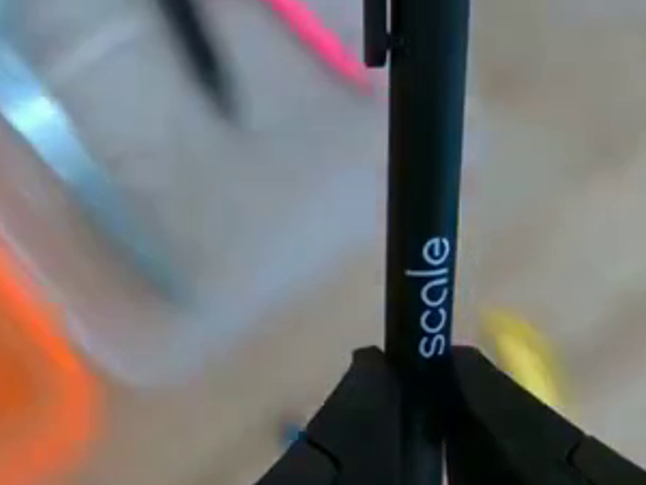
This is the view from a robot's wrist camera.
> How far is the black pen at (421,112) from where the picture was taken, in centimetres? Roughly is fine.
7 cm.
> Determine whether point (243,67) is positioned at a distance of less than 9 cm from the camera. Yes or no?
No.
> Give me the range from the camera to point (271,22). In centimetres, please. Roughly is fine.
21 cm.
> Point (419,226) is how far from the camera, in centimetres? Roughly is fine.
7 cm.
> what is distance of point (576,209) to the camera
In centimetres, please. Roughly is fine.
24 cm.
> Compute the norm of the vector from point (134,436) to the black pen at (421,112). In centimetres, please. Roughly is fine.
16 cm.
